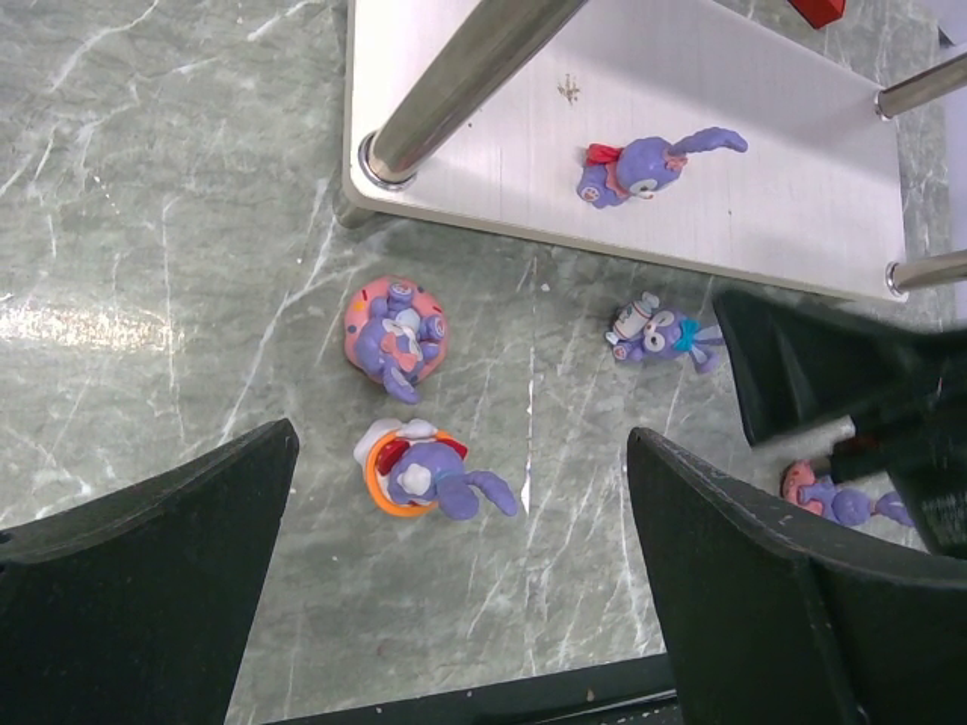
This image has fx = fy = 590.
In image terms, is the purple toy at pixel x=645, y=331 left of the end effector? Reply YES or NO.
NO
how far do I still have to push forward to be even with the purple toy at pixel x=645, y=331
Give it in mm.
197 mm
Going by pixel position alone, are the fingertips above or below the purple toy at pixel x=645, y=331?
below
